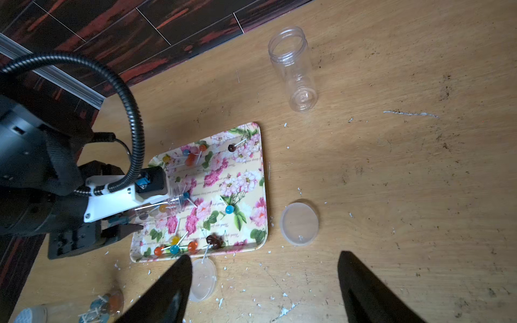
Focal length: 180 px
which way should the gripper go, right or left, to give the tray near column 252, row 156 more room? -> right
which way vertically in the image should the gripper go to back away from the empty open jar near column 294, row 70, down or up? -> down
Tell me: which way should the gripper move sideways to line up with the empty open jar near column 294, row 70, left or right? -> right
